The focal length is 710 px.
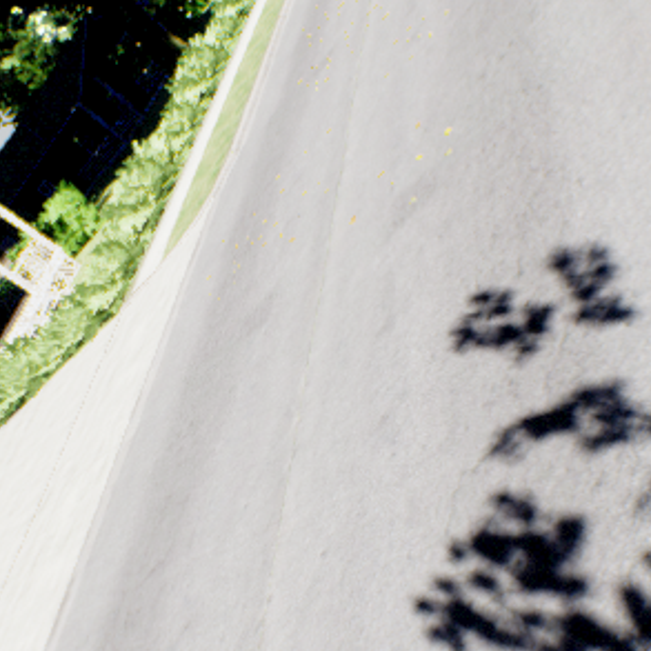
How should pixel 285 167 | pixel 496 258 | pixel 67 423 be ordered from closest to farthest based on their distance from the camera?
pixel 496 258 < pixel 285 167 < pixel 67 423

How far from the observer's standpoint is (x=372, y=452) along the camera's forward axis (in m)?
6.28

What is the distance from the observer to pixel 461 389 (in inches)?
233

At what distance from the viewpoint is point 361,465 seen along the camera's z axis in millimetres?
6282

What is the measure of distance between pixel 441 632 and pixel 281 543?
7.30 feet

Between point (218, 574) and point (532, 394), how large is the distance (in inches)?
142

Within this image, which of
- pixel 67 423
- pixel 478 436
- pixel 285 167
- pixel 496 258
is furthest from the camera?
pixel 67 423

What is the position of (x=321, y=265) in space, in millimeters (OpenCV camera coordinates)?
(-114, -753, 9630)

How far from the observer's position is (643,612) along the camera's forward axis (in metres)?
3.76

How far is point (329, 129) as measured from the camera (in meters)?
12.8

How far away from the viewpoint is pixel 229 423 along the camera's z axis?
8819mm

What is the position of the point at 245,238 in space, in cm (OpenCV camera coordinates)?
(-150, -150, 1288)

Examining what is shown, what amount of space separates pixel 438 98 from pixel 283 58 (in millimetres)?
11190

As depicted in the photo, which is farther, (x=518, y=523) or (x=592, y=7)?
(x=592, y=7)

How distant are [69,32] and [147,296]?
4986 cm

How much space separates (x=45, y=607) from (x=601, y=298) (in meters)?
8.66

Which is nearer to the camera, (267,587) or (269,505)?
(267,587)

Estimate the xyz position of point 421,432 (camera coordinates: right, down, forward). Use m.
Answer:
(0.76, 0.91, 5.96)

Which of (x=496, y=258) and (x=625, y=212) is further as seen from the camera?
(x=496, y=258)

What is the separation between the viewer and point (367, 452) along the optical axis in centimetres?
633

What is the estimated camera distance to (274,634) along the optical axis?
5.73 m

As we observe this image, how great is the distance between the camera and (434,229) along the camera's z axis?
7.87 metres

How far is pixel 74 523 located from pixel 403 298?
6882mm
